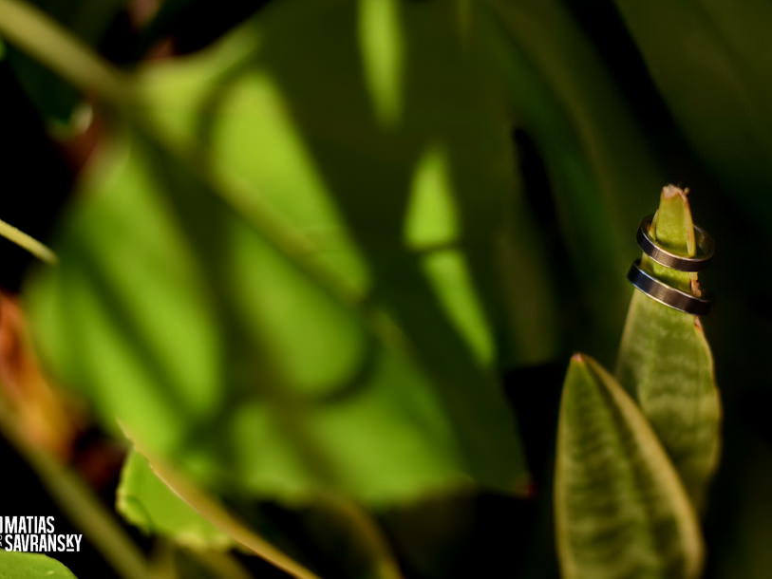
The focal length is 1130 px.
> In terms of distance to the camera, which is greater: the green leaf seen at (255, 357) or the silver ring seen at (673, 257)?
The green leaf.
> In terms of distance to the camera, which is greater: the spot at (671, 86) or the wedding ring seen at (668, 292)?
The spot at (671, 86).
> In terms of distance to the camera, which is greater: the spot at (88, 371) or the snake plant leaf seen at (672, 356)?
The spot at (88, 371).
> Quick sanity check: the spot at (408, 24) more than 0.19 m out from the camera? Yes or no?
Yes.
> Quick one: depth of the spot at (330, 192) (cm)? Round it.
37 cm.
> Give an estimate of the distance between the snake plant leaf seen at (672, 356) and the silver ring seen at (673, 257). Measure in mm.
37 mm.
